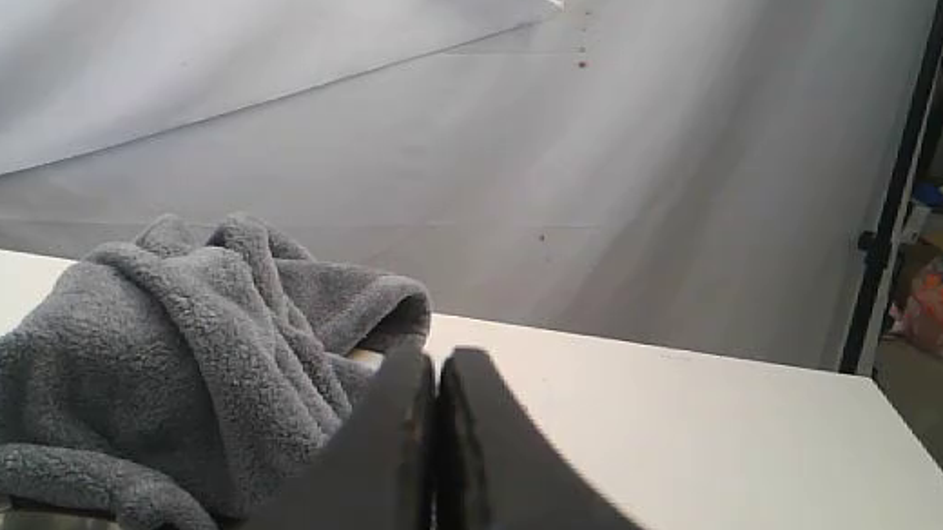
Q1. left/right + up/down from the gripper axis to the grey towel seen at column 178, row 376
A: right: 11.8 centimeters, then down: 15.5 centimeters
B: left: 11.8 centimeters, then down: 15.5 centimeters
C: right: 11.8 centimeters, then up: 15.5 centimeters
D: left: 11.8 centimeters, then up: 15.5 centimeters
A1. B

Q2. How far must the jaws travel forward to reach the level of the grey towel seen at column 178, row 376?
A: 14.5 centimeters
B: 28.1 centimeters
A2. B

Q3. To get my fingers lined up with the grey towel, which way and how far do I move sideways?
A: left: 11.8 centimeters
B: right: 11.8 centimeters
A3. A

